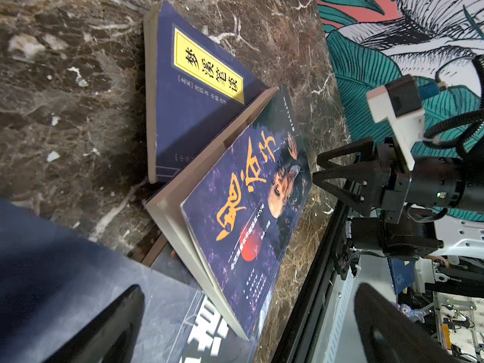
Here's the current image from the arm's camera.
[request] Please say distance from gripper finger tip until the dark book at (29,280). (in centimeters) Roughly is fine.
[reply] 9 cm
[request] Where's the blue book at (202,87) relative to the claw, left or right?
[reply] Left
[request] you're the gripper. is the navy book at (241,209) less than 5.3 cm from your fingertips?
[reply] No
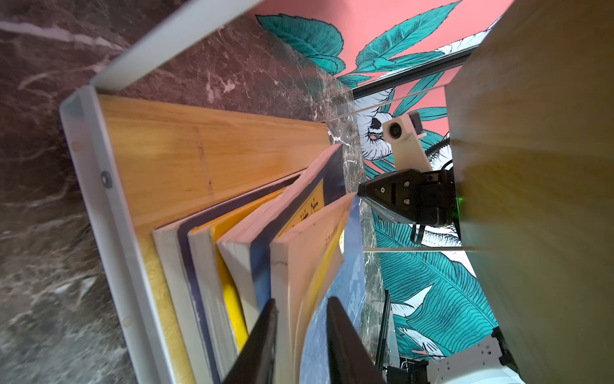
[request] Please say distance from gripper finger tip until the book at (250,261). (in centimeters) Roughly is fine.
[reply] 3 cm
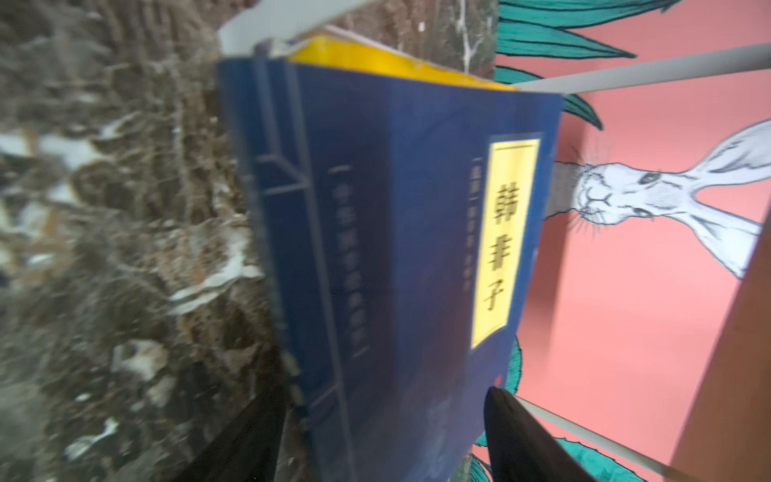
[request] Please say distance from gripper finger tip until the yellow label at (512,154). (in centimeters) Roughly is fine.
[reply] 10 cm
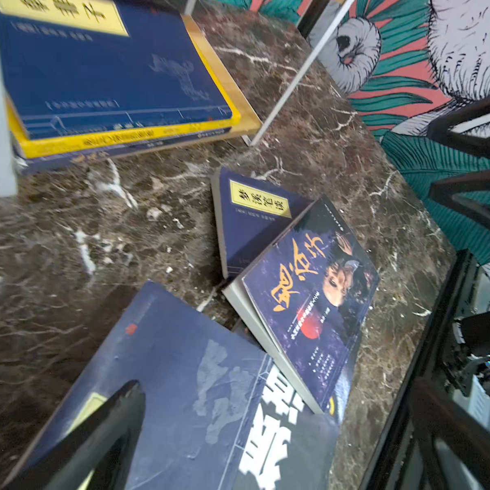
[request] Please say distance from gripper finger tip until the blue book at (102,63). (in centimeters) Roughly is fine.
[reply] 27 cm
